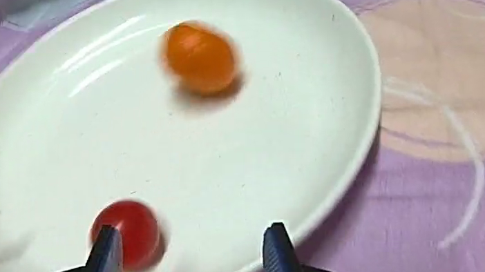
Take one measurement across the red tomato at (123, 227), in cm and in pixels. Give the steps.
Real size ≈ 3.3 cm
Edges: (102, 210), (158, 256)
Apparent size = √((158 − 102)² + (256 − 210)²) = 72 px
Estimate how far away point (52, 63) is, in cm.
31.0
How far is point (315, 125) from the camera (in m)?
0.21
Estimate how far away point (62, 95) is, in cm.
29.9
